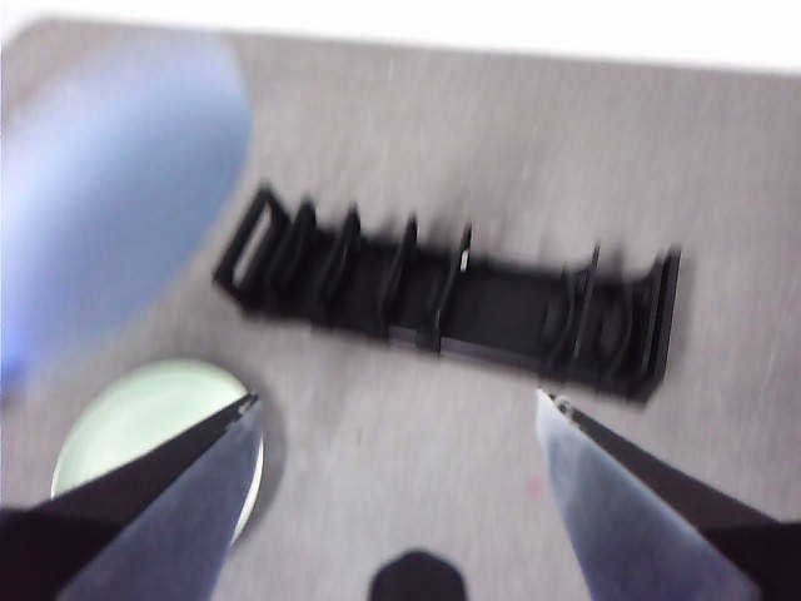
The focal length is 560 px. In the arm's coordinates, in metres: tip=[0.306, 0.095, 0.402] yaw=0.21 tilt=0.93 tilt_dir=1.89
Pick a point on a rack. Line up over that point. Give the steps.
Rack: at (452, 301)
Where the gripper would land: (472, 590)
Offset right in the image: about -0.006 m
Offset up in the image: about 0.252 m
Image right, in the arm's axes = (cos(yaw), sin(yaw)) = (cos(0.21), sin(0.21)) = (0.978, 0.208)
Image up, in the arm's axes = (-sin(yaw), cos(yaw)) = (-0.208, 0.978)
Move = offset right * image right + offset up * image up = -0.006 * (0.978, 0.208) + 0.252 * (-0.208, 0.978) = (-0.058, 0.245) m
Goal = tip + move = (0.306, 0.095) + (-0.058, 0.245) = (0.248, 0.340) m
Length of the move = sqrt((-0.058)^2 + 0.245^2) = 0.252 m
Lined up already (within 0.02 m)? 0.252 >= 0.02, so no
